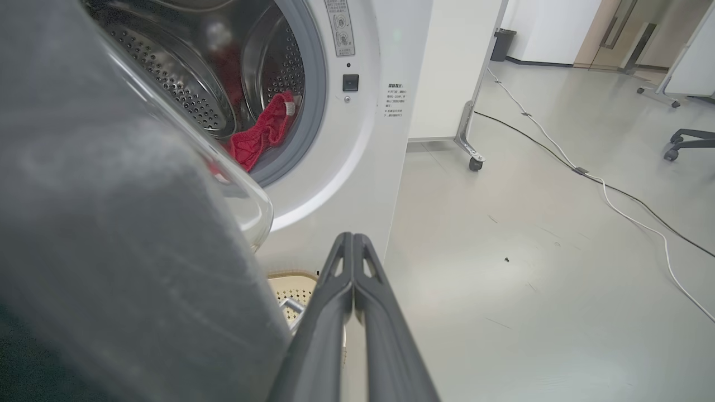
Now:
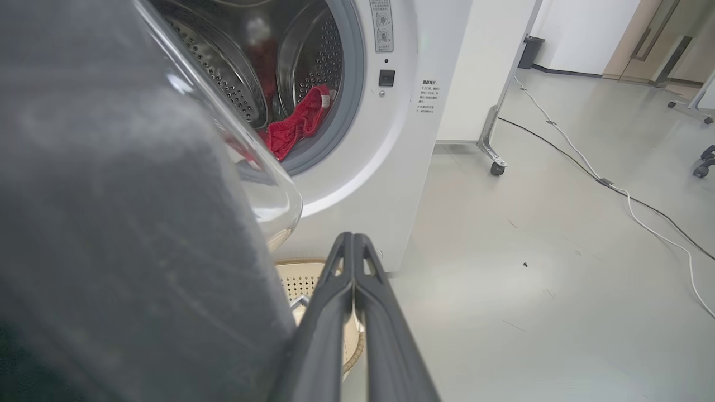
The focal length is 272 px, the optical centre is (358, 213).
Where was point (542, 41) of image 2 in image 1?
[513, 33]
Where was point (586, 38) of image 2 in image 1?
[556, 29]
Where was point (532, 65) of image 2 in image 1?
[505, 57]
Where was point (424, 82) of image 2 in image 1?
[390, 86]
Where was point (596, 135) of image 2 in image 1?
[570, 124]
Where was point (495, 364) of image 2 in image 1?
[482, 363]
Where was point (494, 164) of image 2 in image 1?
[471, 159]
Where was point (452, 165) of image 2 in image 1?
[431, 162]
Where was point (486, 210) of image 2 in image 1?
[467, 206]
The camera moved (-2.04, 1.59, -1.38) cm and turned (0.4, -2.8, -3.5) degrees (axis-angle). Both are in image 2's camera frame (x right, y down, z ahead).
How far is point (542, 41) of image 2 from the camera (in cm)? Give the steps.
In image 1: (513, 33)
Lens distortion: too large to triangulate
Estimated depth ≈ 239.3 cm
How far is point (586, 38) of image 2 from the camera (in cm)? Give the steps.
In image 1: (556, 29)
Lens distortion: too large to triangulate
Estimated depth ≈ 228.3 cm
